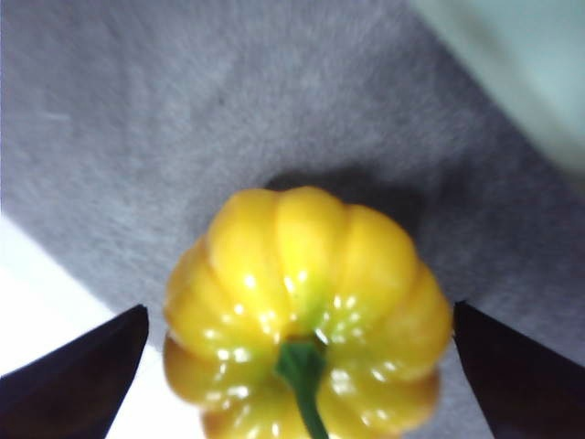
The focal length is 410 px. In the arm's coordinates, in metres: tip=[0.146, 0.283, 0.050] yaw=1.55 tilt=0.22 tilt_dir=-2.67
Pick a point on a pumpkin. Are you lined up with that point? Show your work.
Pumpkin: pixel (306, 306)
Spot straight below the gripper: (303, 317)
Gap right in the picture: about 0.003 m
Gap up in the picture: about 0.013 m
Picture right, in the arm's axes = (cos(yaw), sin(yaw)) = (cos(1.55), sin(1.55)) = (0.021, 1.000)
Picture up, in the arm's axes = (-sin(yaw), cos(yaw)) = (-1.000, 0.021)
Move = gap right * picture right + gap up * picture up = 0.003 * (0.021, 1.000) + 0.013 * (-1.000, 0.021) = (-0.013, 0.003) m
Goal = tip + move = (0.146, 0.283) + (-0.013, 0.003) = (0.133, 0.286) m
Distance to move = sqrt((-0.013)^2 + 0.003^2) = 0.013 m
Lined up (within 0.02 m)? 0.013 < 0.02, so yes
